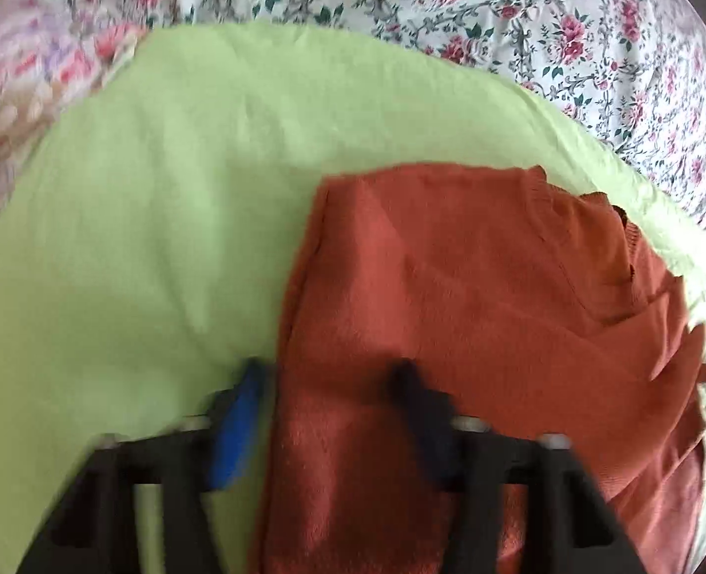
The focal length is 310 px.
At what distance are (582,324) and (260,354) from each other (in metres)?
0.18

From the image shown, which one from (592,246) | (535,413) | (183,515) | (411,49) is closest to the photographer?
(183,515)

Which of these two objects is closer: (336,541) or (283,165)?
(336,541)

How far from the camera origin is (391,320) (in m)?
0.12

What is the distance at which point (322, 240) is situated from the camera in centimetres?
13.0

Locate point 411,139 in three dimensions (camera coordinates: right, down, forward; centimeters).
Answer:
(3.8, -9.4, 17.8)

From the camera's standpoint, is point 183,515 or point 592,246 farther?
point 592,246

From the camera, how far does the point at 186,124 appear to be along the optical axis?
147 millimetres

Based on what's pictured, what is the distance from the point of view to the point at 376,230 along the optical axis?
132 mm

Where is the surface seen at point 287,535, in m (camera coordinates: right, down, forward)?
(-0.021, 0.086, 0.078)

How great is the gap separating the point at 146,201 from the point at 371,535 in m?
0.18

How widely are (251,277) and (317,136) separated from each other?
0.09 metres

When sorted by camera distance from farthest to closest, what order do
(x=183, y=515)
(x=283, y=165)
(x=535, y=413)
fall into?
(x=283, y=165) > (x=535, y=413) > (x=183, y=515)

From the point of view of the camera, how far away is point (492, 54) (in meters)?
0.21

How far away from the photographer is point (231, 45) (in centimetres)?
17.3

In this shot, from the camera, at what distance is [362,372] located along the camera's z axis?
106 millimetres

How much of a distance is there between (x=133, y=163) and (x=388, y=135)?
155mm

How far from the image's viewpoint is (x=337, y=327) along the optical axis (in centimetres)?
10.7

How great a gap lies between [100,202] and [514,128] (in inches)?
11.95

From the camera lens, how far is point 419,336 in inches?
4.90

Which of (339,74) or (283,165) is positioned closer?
(283,165)

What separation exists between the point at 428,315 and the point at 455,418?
5.6cm

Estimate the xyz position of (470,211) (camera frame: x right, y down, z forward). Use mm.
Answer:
(66, -42, 159)
